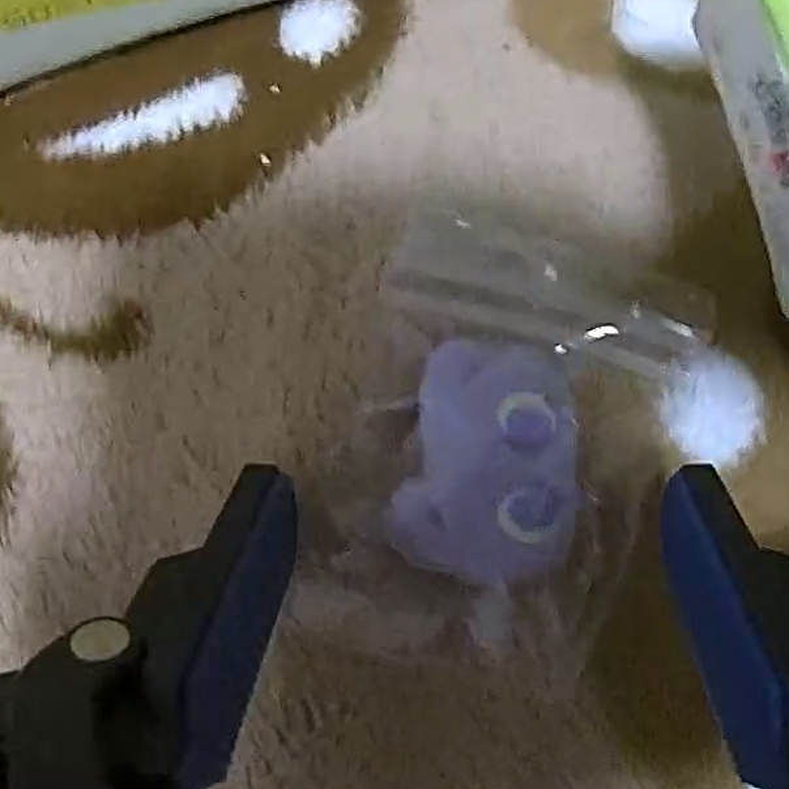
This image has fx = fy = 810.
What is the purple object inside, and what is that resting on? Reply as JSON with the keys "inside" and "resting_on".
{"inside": "clear plastic bag", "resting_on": "fuzzy patterned fabric"}
Whats the length of the purple plush toy @ (493,470)
(Unit: cm)
4.1 cm
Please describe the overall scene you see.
A small purple item with two round, ring-edged spots sits in a clear plastic bag on a fuzzy beige fabric with brown and white patterns. Two dark gripper fingers with blue inner faces are on either side of it. Parts of other objects with yellow, green and whitish surfaces show at the top corners.
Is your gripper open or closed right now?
It is open.
